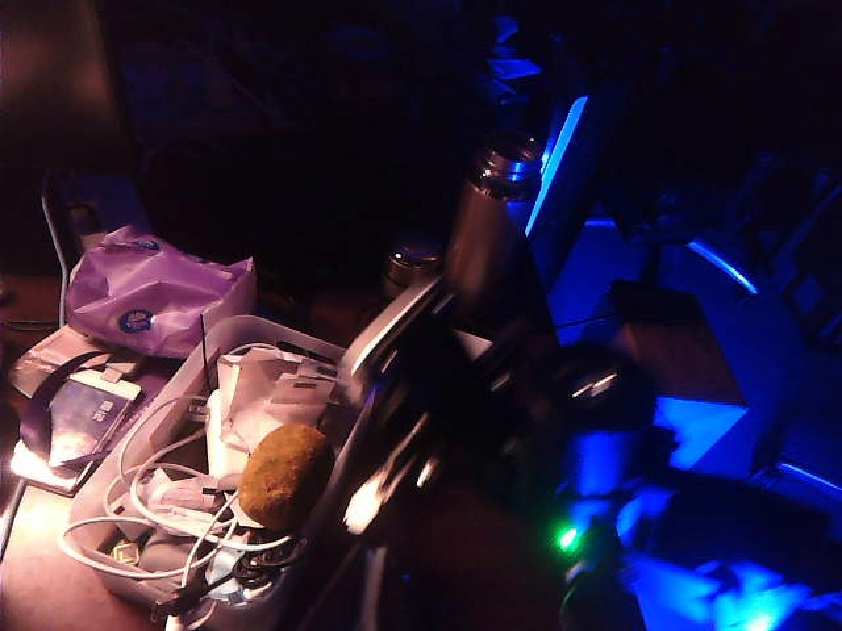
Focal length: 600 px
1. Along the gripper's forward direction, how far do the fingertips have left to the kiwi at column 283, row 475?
I'd say 9.0 inches.
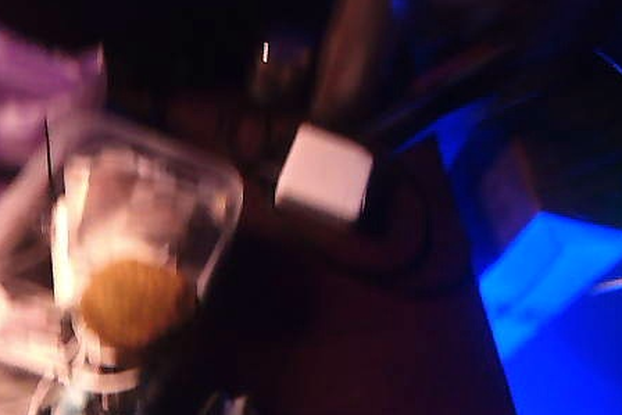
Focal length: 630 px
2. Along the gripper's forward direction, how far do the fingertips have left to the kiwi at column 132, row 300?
I'd say 8.4 inches.
